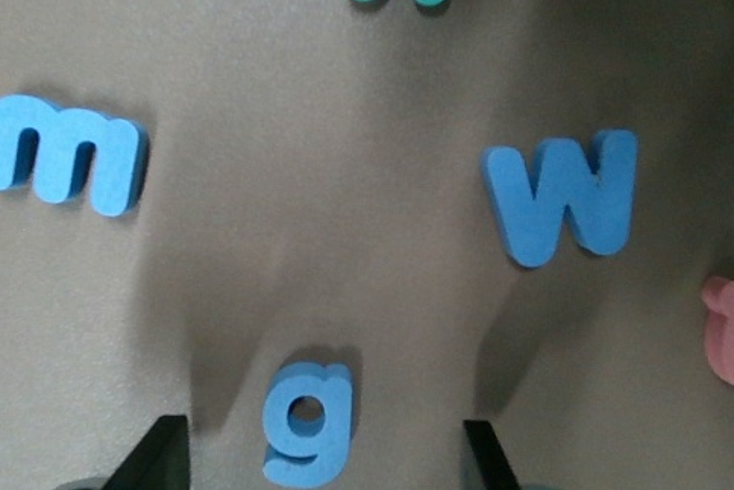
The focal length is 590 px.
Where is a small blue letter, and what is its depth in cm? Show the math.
Position in the image: (307, 452)
Edge pixels: (303, 488), (309, 363)
Apparent span = √((309 − 303)² + (488 − 363)²) = 125 px
Physical span ≈ 3.4 cm
Depth = focal length × physical span / apparent span = 590 × 3.4 / 125 = 16.0 cm
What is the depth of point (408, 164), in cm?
15.2
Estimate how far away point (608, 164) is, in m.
0.148
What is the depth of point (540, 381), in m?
0.164
